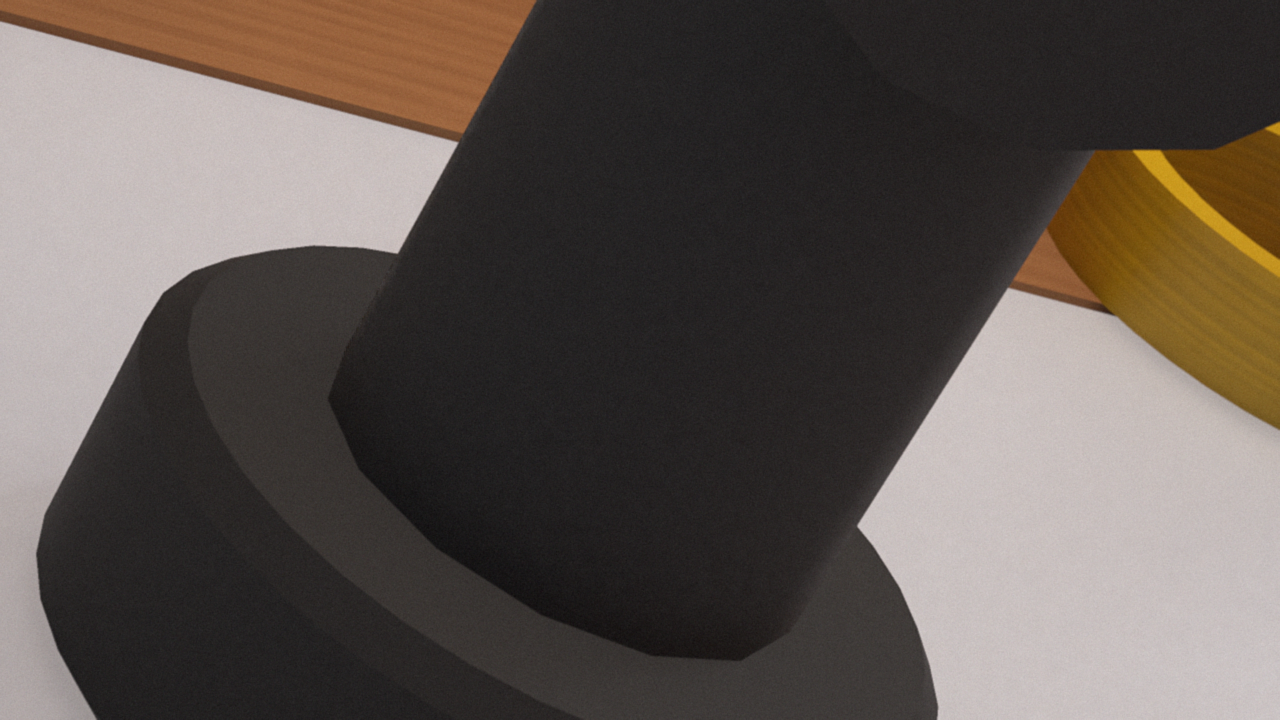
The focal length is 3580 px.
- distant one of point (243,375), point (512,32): point (512,32)
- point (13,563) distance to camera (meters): 0.397
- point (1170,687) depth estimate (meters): 0.521
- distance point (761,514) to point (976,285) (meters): 0.032
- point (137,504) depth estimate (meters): 0.371
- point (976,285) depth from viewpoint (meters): 0.364
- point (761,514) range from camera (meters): 0.369
